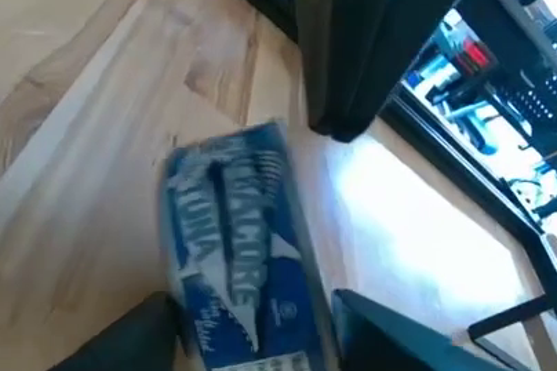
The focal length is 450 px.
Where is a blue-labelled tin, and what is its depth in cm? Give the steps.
Position in the image: (243, 306)
Opposite edges: (173, 295), (315, 260)
Size in pixels = √((315 - 173)² + (295 - 260)²) = 146 px
Physical size ≈ 3.0 cm
Depth = focal length × physical size / size in pixels = 450 × 3.0 / 146 = 9.2 cm
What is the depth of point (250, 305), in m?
0.09
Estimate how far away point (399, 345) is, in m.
0.07
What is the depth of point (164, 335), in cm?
8.7
